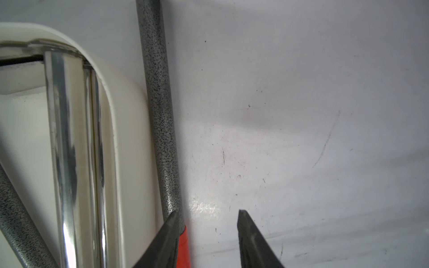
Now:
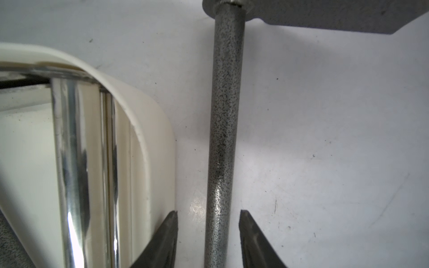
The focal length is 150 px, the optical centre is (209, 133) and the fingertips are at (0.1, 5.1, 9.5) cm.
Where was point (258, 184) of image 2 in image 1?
[205, 138]
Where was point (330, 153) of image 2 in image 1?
[263, 101]
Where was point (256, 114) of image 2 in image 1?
[193, 75]
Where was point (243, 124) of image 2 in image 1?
[183, 86]
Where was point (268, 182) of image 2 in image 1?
[213, 135]
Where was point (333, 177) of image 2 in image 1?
[270, 124]
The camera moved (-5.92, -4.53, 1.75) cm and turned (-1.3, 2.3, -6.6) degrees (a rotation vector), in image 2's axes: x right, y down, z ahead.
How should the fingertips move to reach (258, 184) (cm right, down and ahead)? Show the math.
In image 1: (205, 138)
Lens distortion: small
Without the rotation = (205, 138) rotated by (1.3, -2.3, 6.6) degrees = (199, 134)
Parallax in x = 199 - 258 = -59 px
Pixels from centre = 199 - 209 = -10 px
Depth = (focal length * move right - pixels from centre * move ahead) / parallax = (150 * (-5.92) - (-10) * 1.75) / (-59) = (-888 - (-17.5)) / (-59) = -870.5 / (-59) = 14.8 cm
Right of the camera: about 4.9 cm
Down from the camera: about 4.6 cm
Offset = (right, down, depth) - fingertips = (4.9, 4.6, 14.8) - (0.1, 5.1, 9.5) = (4.8, -0.5, 5.3) cm
Between the fingers? no
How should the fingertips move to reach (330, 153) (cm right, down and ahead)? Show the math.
In image 1: (263, 101)
Lens distortion: small
Without the rotation = (263, 101) rotated by (1.3, -2.3, 6.6) degrees = (260, 104)
Parallax in x = 260 - 330 = -70 px
Pixels from centre = 260 - 209 = 51 px
Depth = (focal length * move right - pixels from centre * move ahead) / parallax = (150 * (-5.92) - 51 * 1.75) / (-70) = (-888 - 89.25) / (-70) = -977.25 / (-70) = 14.0 cm
Right of the camera: about 11.3 cm
Down from the camera: about 1.7 cm
Offset = (right, down, depth) - fingertips = (11.3, 1.7, 14.0) - (0.1, 5.1, 9.5) = (11.2, -3.4, 4.5) cm
Between the fingers? no
